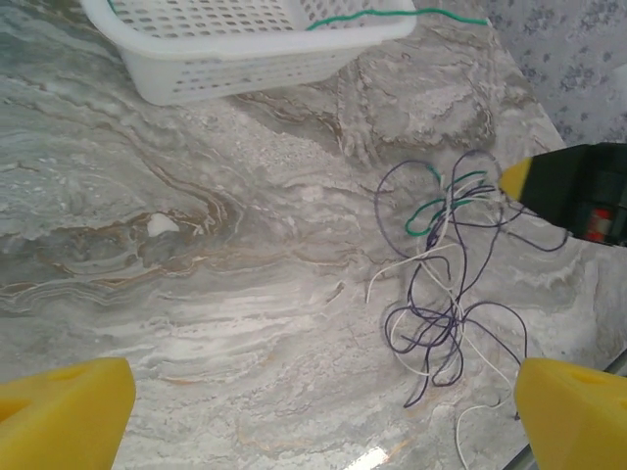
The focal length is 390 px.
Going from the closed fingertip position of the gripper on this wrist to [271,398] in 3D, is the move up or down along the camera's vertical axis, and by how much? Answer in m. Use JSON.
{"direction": "down", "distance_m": 0.081}

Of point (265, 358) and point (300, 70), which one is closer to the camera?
point (265, 358)

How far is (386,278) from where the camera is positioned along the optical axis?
0.351 m

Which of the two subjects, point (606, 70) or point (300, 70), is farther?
point (606, 70)

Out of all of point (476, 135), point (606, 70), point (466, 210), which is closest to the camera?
point (466, 210)

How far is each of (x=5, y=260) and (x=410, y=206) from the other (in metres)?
0.335

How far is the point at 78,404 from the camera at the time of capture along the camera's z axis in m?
0.075

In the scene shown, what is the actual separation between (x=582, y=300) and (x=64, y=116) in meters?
0.561

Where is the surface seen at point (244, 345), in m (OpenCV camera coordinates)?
(-0.054, 0.080, 0.279)

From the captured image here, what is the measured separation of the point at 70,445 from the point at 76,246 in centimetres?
22.0

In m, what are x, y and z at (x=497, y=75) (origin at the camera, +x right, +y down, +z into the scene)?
(0.264, -0.236, 0.562)

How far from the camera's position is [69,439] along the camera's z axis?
7.2 cm

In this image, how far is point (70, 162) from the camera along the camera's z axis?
0.900ft

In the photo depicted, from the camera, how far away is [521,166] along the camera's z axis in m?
0.292

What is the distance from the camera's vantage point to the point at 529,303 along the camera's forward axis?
417 mm

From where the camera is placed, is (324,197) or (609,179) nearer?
(609,179)

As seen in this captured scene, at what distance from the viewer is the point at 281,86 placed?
37.1 cm

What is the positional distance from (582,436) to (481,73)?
0.575 metres

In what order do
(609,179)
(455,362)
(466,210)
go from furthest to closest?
(466,210)
(455,362)
(609,179)

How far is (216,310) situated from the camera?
28.0 cm

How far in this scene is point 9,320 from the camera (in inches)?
8.98

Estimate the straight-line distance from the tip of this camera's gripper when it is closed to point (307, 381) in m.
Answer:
0.209

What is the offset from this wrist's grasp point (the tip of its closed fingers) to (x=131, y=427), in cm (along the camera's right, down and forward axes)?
(-11.6, 8.3, 14.1)

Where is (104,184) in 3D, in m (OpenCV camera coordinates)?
(-0.156, -0.037, 0.279)

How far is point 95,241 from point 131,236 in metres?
0.023

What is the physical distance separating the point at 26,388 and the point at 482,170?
480 millimetres

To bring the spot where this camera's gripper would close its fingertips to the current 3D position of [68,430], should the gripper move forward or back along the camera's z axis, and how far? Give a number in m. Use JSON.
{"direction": "back", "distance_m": 0.021}
